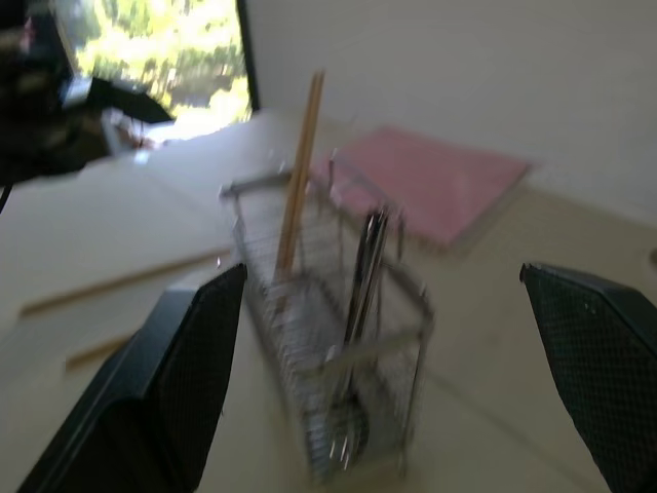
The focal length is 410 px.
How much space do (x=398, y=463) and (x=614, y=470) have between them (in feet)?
0.741

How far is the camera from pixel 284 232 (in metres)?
0.333

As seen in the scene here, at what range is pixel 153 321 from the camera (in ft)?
0.225

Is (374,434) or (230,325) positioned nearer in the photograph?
(230,325)

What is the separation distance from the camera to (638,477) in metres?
0.065

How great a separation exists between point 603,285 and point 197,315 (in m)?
0.075

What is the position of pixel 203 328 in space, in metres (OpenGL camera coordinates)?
(-0.022, -0.015, -0.074)

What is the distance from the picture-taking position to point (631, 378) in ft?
0.212

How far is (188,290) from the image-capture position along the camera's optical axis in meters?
0.075

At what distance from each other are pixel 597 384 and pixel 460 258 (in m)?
0.421

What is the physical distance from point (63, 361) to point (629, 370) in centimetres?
45.1

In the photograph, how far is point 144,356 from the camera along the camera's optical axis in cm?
6.2

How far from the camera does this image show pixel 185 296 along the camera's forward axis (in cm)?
7.3

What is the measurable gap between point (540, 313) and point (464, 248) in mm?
419

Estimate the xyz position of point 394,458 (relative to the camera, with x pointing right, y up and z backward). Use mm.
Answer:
(47, -140, -266)

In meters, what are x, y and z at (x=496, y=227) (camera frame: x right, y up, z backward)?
(0.225, 0.025, -0.526)

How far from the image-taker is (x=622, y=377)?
0.067 metres

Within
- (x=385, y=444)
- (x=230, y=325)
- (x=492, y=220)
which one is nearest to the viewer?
(x=230, y=325)

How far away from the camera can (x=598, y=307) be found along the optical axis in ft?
0.236

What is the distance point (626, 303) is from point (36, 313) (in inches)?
21.19

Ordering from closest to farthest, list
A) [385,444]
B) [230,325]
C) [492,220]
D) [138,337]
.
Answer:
[138,337], [230,325], [385,444], [492,220]

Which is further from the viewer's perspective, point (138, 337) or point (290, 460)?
point (290, 460)

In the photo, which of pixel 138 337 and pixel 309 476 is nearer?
pixel 138 337
